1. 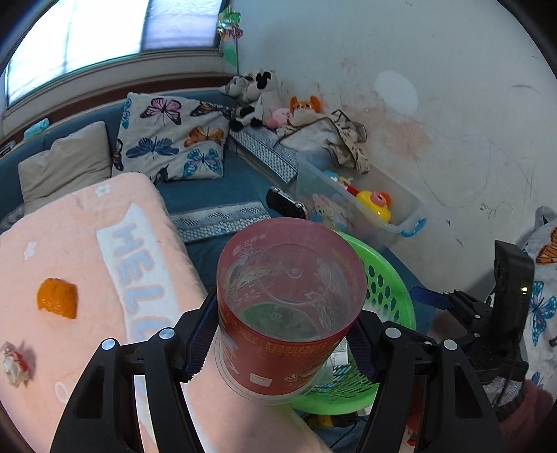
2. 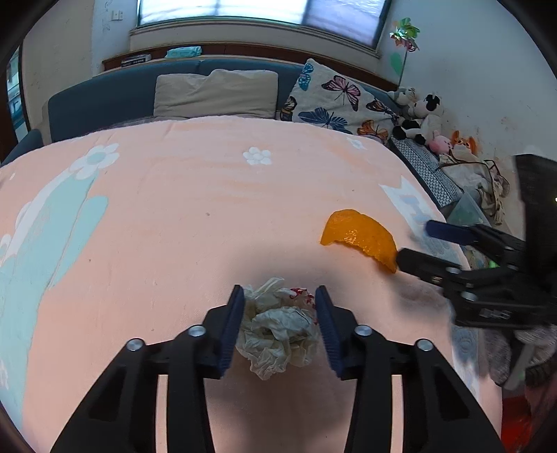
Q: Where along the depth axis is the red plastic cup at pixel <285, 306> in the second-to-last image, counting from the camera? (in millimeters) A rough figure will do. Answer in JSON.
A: {"value_mm": 67}
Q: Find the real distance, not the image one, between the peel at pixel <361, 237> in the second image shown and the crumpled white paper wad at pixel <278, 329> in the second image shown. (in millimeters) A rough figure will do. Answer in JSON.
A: {"value_mm": 125}
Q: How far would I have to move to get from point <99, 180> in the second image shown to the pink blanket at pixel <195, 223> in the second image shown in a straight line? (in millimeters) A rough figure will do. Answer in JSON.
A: {"value_mm": 167}
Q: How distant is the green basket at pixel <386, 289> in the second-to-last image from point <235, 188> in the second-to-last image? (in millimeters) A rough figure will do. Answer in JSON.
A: {"value_mm": 787}
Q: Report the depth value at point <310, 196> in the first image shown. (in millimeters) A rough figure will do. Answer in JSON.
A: {"value_mm": 746}
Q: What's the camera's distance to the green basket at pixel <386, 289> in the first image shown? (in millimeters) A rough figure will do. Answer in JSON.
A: {"value_mm": 317}
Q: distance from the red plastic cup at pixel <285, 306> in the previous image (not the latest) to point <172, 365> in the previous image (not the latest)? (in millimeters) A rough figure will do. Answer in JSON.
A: {"value_mm": 45}
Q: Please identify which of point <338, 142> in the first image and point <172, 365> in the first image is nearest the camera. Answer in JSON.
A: {"value": "point <172, 365> in the first image"}
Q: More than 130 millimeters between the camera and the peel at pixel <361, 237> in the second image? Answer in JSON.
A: {"value": true}
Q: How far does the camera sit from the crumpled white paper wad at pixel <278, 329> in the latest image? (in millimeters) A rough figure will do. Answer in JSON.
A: {"value_mm": 111}
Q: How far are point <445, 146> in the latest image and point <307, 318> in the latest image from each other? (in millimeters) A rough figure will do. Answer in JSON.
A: {"value_mm": 1187}
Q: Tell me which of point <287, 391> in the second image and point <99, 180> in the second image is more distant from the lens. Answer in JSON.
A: {"value": "point <99, 180> in the second image"}
